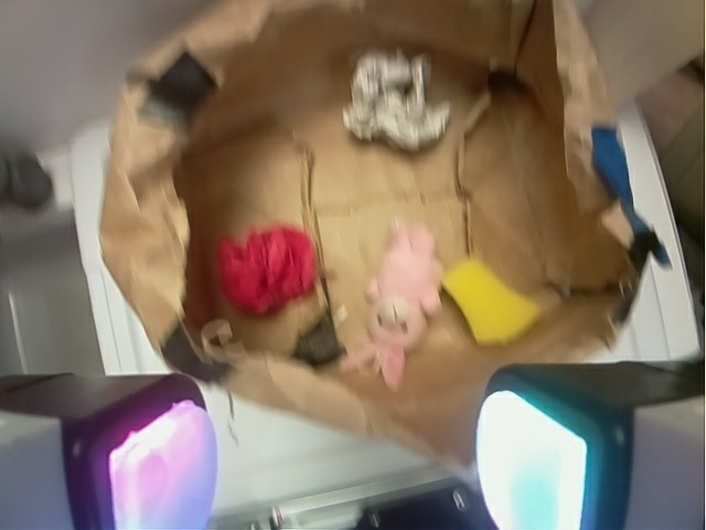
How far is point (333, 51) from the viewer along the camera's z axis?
0.242 m

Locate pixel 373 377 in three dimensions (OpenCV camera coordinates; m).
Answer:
(0.025, 0.070, 0.239)

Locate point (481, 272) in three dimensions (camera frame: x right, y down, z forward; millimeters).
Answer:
(91, 1, 226)

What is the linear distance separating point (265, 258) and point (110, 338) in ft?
0.465

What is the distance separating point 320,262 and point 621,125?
263mm

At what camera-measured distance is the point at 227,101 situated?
0.249m

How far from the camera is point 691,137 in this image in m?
0.407

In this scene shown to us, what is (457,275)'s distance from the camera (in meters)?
0.229

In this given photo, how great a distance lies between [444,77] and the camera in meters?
0.266

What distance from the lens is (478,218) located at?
0.263 m

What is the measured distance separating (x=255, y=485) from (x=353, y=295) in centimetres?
15.2

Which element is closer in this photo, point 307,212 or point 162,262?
point 162,262

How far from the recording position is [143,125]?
0.521 ft

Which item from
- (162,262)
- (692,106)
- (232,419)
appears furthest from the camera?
(692,106)

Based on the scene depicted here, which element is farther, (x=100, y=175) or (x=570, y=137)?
(x=100, y=175)

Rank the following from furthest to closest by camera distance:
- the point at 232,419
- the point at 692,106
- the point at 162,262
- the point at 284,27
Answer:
1. the point at 692,106
2. the point at 232,419
3. the point at 284,27
4. the point at 162,262

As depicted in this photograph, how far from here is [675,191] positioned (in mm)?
454

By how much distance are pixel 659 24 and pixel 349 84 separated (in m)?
0.203

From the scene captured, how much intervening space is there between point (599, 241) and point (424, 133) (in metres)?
0.127

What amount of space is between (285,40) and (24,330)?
12.37 inches

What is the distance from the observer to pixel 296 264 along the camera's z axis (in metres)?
0.229

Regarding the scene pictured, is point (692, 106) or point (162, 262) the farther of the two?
point (692, 106)

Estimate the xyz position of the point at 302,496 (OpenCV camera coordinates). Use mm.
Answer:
(-23, 160, 251)
